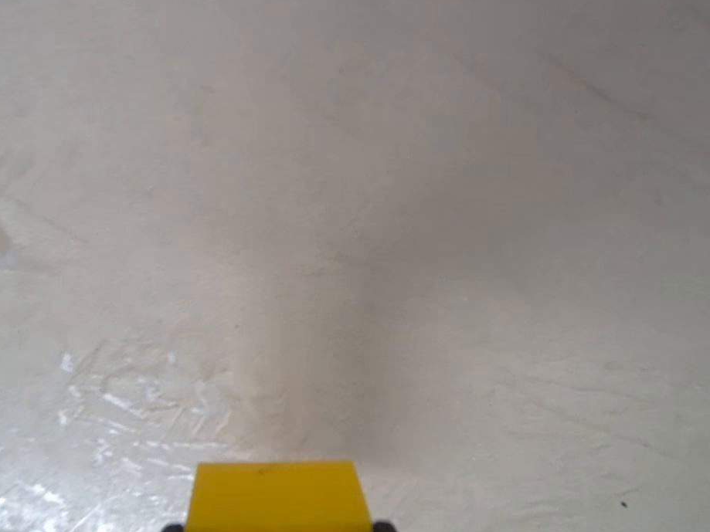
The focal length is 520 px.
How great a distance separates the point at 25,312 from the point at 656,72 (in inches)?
8.02

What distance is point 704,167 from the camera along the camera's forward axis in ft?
0.599

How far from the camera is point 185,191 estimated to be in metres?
0.149

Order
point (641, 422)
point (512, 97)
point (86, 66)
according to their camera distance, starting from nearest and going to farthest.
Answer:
1. point (86, 66)
2. point (512, 97)
3. point (641, 422)

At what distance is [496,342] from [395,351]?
0.032 m

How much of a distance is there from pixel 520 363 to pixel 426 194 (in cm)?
6.0

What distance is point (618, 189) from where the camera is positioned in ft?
0.581

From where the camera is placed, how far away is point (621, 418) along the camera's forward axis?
18.7cm

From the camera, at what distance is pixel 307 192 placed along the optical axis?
0.513 ft

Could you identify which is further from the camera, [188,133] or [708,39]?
[708,39]

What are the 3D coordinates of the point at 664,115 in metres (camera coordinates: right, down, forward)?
(0.094, -0.044, 0.178)

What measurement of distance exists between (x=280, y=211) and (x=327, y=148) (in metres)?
0.022

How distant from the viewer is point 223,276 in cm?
15.4

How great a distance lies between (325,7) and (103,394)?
4.97 inches

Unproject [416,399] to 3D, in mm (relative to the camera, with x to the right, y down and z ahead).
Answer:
(18, 40, 171)

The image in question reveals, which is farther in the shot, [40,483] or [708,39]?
[708,39]

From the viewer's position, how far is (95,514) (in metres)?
0.154

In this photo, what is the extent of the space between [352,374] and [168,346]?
2.27 inches

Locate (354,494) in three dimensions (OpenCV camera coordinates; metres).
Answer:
(-0.001, 0.037, 0.093)

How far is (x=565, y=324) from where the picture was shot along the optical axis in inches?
7.03

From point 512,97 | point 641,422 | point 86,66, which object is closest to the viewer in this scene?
point 86,66

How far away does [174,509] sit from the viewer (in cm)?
15.8

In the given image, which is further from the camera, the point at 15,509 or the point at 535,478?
the point at 535,478
